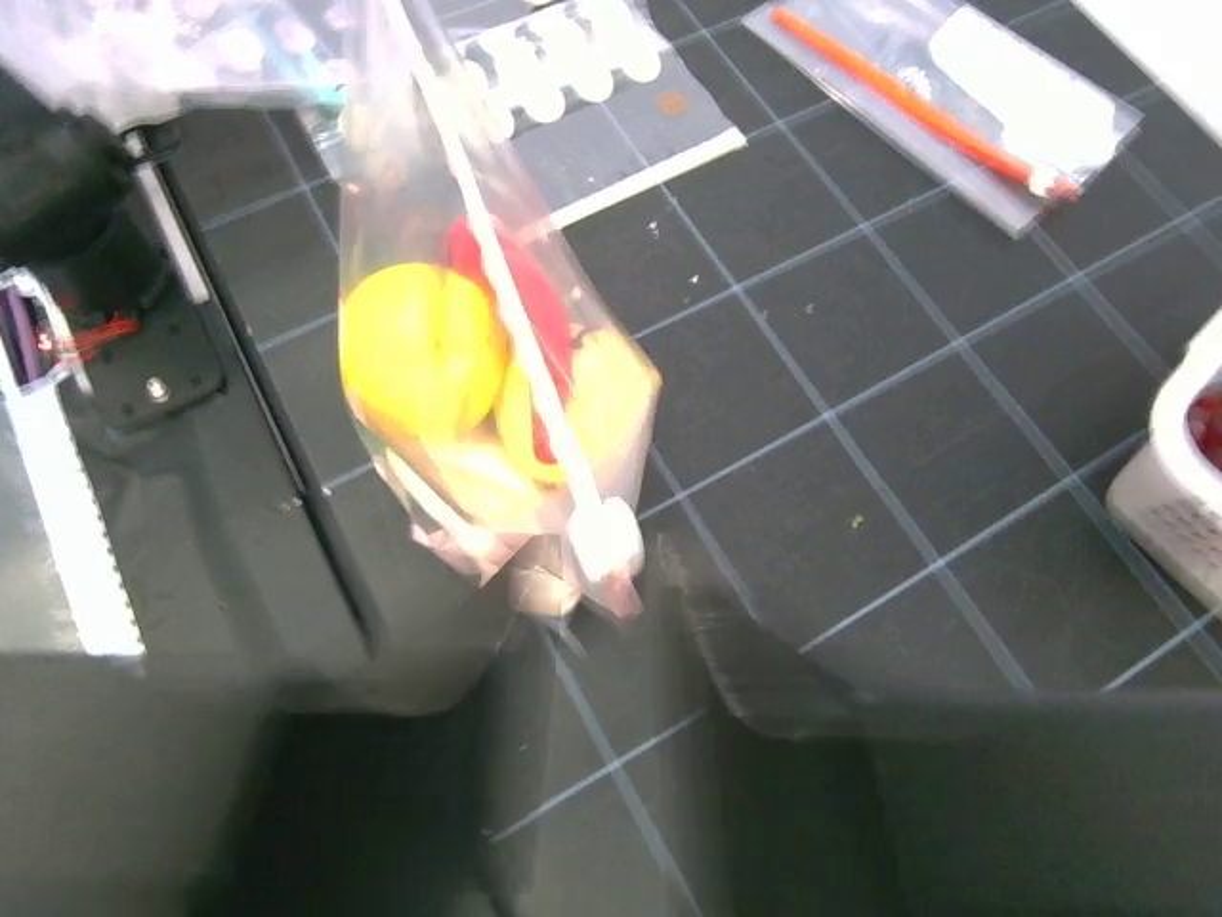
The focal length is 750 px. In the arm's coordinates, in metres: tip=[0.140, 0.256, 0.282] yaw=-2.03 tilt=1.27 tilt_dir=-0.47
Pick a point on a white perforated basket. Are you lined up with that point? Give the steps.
White perforated basket: at (1165, 497)
Where the gripper would land if lowered straight down: (591, 687)
Error right in the image ≈ 0.302 m
Error up in the image ≈ 0.090 m
Image right, in the arm's axes = (cos(yaw), sin(yaw)) = (cos(-2.03), sin(-2.03)) = (-0.443, -0.896)
Image up, in the arm's axes = (-sin(yaw), cos(yaw)) = (0.896, -0.443)
Move = error right * image right + error up * image up = 0.302 * (-0.443, -0.896) + 0.090 * (0.896, -0.443) = (-0.053, -0.310) m
Goal = tip + move = (0.140, 0.256) + (-0.053, -0.310) = (0.087, -0.054) m
Distance to move = sqrt((-0.053)^2 + (-0.310)^2) = 0.314 m
Lined up (within 0.02 m)? 0.314 >= 0.02, so no
